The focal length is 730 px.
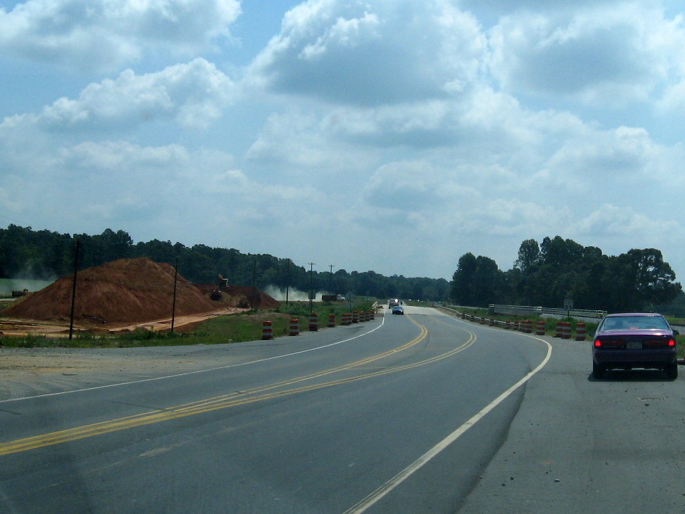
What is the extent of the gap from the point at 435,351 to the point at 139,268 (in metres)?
54.3

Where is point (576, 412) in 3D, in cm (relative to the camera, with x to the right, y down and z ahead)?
(381, 253, 1181)

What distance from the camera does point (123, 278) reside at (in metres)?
69.8

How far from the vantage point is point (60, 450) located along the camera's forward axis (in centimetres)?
864

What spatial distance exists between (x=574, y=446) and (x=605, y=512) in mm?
2811

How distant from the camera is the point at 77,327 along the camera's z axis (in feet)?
174

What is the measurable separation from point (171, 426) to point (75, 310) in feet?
171

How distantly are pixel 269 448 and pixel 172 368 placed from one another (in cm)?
1119

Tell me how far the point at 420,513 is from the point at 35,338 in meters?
27.9

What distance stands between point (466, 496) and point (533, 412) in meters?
5.41

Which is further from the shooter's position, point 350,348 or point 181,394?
point 350,348

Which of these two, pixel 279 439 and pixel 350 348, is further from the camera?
pixel 350 348

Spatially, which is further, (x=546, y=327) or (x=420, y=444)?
(x=546, y=327)

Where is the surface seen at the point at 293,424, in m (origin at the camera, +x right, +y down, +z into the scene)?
(-0.72, 2.44, 10.58)

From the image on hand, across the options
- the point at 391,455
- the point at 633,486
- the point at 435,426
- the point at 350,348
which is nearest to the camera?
the point at 633,486

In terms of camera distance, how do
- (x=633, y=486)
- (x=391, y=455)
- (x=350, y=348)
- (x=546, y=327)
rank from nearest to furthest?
1. (x=633, y=486)
2. (x=391, y=455)
3. (x=350, y=348)
4. (x=546, y=327)

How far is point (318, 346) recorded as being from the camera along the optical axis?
98.3ft

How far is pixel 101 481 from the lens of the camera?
23.9ft

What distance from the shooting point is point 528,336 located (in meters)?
42.4

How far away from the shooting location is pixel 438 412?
1192 cm

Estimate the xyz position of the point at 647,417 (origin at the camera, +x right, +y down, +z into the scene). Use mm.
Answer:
(4617, 2431, 10942)

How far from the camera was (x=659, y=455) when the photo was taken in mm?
8365

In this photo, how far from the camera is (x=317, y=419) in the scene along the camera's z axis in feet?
36.2
